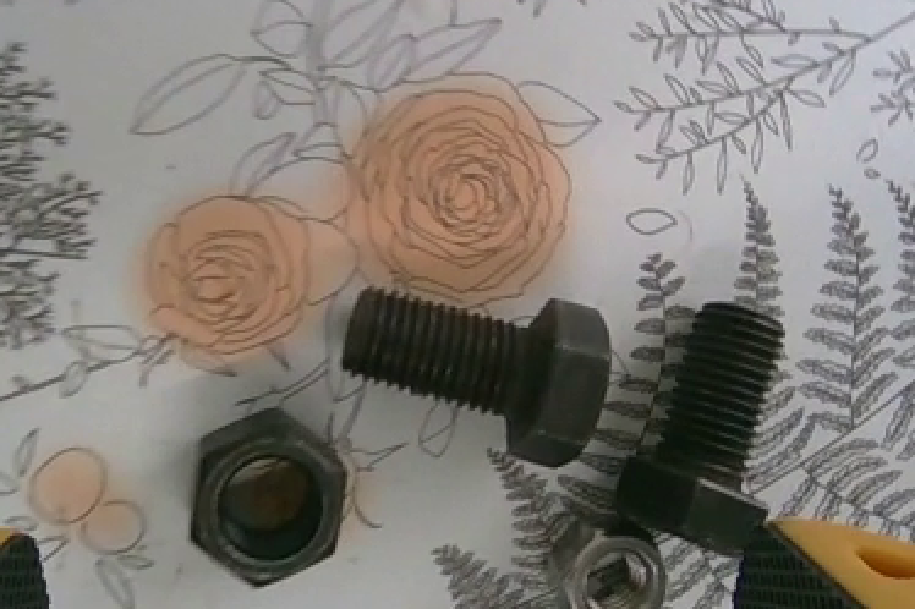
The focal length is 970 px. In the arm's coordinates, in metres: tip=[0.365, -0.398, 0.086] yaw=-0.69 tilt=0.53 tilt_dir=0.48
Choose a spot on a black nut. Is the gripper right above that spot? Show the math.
Black nut: at (267, 500)
Where the gripper would land: (310, 452)
Error right in the picture: about -0.006 m
Error up in the picture: about -0.010 m
Picture right, in the arm's axes = (cos(yaw), sin(yaw)) = (cos(-0.69), sin(-0.69)) = (0.771, -0.637)
Picture up, in the arm's axes = (-sin(yaw), cos(yaw)) = (0.637, 0.771)
Move = error right * picture right + error up * picture up = -0.006 * (0.771, -0.637) + (-0.010) * (0.637, 0.771) = (-0.011, -0.004) m
Goal = tip + move = (0.365, -0.398) + (-0.011, -0.004) = (0.354, -0.402) m
Length of the move = sqrt((-0.011)^2 + (-0.004)^2) = 0.012 m
Lined up (within 0.02 m)? 0.012 < 0.02, so yes
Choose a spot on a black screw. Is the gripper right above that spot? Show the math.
Black screw: at (475, 363)
Where the gripper would land: (310, 452)
Error right in the picture: about 0.025 m
Error up in the picture: about 0.014 m
Picture right, in the arm's axes = (cos(yaw), sin(yaw)) = (cos(-0.69), sin(-0.69)) = (0.771, -0.637)
Picture up, in the arm's axes = (-sin(yaw), cos(yaw)) = (0.637, 0.771)
Move = error right * picture right + error up * picture up = 0.025 * (0.771, -0.637) + 0.014 * (0.637, 0.771) = (0.028, -0.005) m
Goal = tip + move = (0.365, -0.398) + (0.028, -0.005) = (0.393, -0.403) m
Length of the move = sqrt(0.028^2 + (-0.005)^2) = 0.028 m
Lined up (within 0.02 m)? 0.028 >= 0.02, so no
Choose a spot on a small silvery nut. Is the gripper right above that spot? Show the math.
Small silvery nut: at (607, 585)
Where the gripper would land: (310, 452)
Error right in the picture: about 0.055 m
Error up in the picture: about -0.030 m
Picture right, in the arm's axes = (cos(yaw), sin(yaw)) = (cos(-0.69), sin(-0.69)) = (0.771, -0.637)
Picture up, in the arm's axes = (-sin(yaw), cos(yaw)) = (0.637, 0.771)
Move = error right * picture right + error up * picture up = 0.055 * (0.771, -0.637) + (-0.030) * (0.637, 0.771) = (0.023, -0.058) m
Goal = tip + move = (0.365, -0.398) + (0.023, -0.058) = (0.388, -0.456) m
Length of the move = sqrt(0.023^2 + (-0.058)^2) = 0.062 m
Lined up (within 0.02 m)? 0.062 >= 0.02, so no
